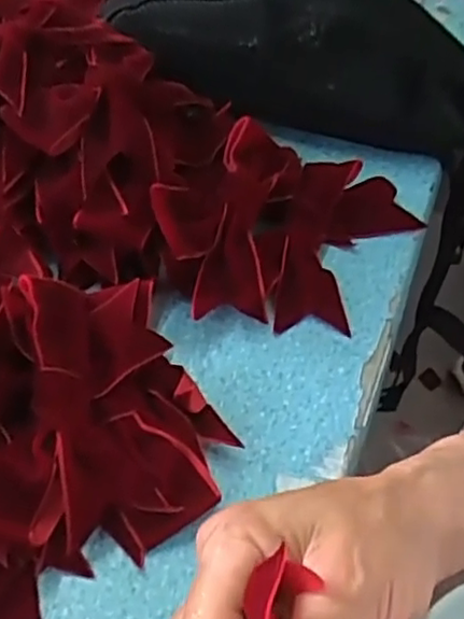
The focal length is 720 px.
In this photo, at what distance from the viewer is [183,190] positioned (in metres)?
0.384

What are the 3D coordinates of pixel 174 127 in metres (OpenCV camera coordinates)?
(-0.034, -0.109, 0.429)

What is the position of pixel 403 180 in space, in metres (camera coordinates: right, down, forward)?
(0.114, -0.086, 0.474)

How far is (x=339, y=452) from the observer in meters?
0.341

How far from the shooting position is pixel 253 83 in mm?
475

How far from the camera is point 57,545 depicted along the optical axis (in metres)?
0.301

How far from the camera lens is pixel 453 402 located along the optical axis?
3.936 ft

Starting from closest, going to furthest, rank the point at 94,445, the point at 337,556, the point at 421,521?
the point at 337,556
the point at 421,521
the point at 94,445

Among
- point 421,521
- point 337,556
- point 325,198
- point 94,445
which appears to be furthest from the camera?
point 325,198

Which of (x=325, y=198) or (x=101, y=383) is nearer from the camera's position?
(x=101, y=383)

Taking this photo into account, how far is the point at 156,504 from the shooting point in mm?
310

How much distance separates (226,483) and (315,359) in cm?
8.5

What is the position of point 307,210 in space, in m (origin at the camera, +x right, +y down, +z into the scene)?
(0.045, -0.059, 0.427)

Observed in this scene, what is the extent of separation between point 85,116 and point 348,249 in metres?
0.167

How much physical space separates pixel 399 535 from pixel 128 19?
0.379m

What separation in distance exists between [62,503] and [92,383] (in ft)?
0.179

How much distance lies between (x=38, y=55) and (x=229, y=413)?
0.234 m

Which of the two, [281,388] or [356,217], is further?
[356,217]

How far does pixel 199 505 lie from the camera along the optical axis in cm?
30.9

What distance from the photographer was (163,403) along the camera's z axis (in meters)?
0.336

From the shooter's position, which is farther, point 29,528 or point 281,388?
point 281,388

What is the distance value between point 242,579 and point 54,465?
11.6 centimetres

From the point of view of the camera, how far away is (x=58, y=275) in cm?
40.5
